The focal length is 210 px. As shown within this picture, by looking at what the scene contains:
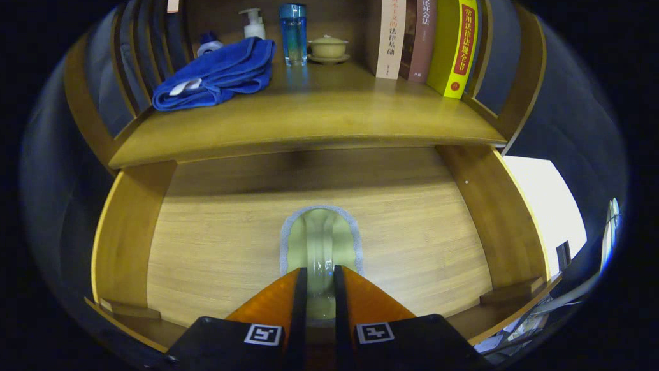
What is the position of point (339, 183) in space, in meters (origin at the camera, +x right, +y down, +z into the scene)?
(0.015, -0.003, 0.308)

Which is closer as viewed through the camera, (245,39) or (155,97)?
(155,97)

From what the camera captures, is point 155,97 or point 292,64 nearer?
point 155,97

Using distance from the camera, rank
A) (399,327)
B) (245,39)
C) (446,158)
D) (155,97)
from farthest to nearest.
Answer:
(446,158) → (245,39) → (155,97) → (399,327)

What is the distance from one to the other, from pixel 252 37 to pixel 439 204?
423mm

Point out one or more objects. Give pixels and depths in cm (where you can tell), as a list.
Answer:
- white pump bottle (253, 24)
- tall clear blue bottle (293, 34)
- saucer (329, 60): 35.1 cm
- pale vertical drawer handle (322, 250)
- folded blue towel (217, 75): 21.4 cm
- small blue-capped bottle (209, 43)

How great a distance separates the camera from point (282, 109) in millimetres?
218

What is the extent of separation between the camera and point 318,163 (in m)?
0.33

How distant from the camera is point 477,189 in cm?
25.7

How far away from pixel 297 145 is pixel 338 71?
9.86 inches

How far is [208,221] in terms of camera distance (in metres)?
0.26

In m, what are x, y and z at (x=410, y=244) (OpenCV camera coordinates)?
(0.107, 0.088, 0.249)

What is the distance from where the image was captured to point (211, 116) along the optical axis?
0.708 ft

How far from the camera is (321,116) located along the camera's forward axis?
20.7 centimetres

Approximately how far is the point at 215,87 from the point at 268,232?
0.23m

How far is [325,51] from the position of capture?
1.097 feet

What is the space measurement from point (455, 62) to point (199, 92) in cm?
38.2

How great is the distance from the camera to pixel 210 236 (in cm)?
24.7
